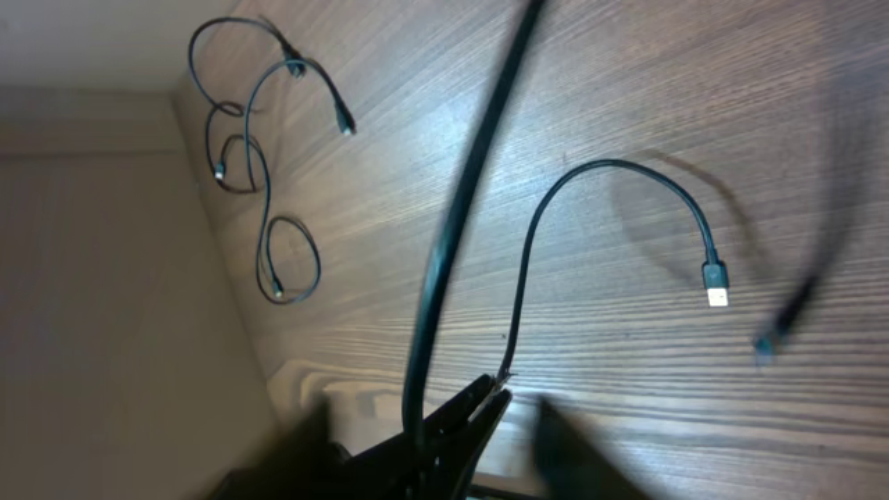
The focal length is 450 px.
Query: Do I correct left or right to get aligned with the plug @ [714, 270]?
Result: right
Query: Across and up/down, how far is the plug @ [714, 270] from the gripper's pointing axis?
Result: 0.210 metres right / 0.086 metres down
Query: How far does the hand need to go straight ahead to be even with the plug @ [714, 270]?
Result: 0.236 metres
